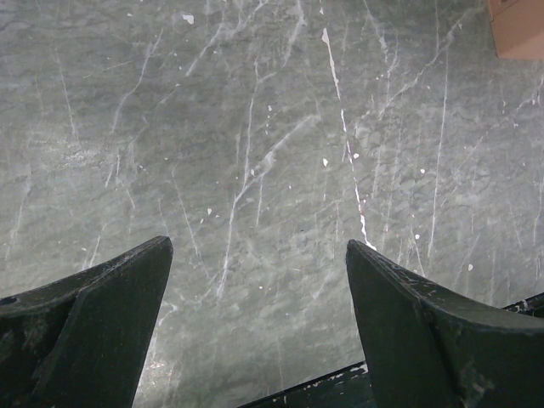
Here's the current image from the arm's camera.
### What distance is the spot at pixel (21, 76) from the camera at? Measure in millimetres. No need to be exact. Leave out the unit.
313

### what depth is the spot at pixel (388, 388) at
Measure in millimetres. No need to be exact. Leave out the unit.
99

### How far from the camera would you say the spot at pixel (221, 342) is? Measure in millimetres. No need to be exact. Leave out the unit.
351

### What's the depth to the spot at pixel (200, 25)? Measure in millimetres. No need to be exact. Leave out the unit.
381

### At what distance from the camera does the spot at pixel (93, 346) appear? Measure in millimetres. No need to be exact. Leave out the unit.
86

